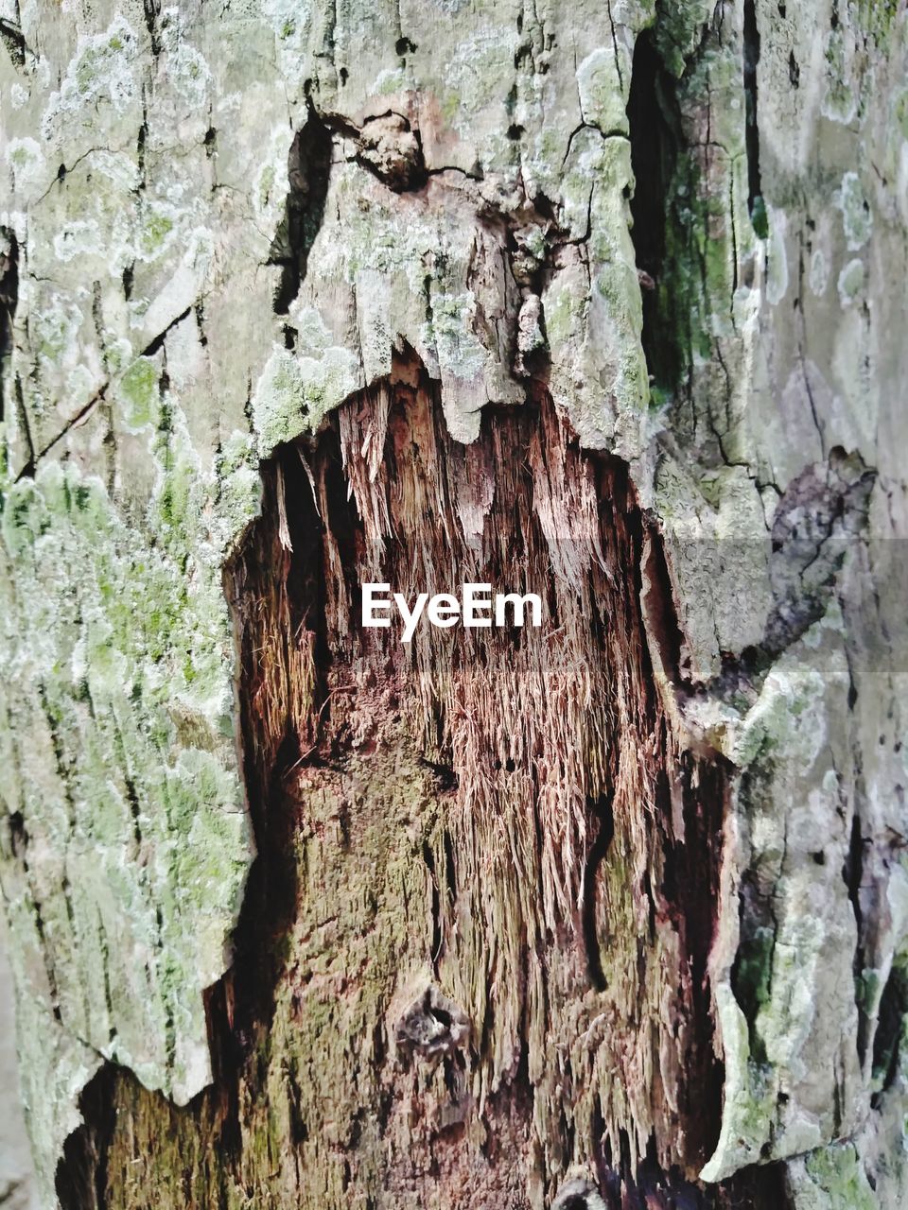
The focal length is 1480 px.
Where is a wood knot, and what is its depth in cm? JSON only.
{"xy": [431, 1027], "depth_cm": 48.2}
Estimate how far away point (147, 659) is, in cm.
47.3
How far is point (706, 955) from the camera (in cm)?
48.2
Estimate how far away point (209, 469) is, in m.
0.46
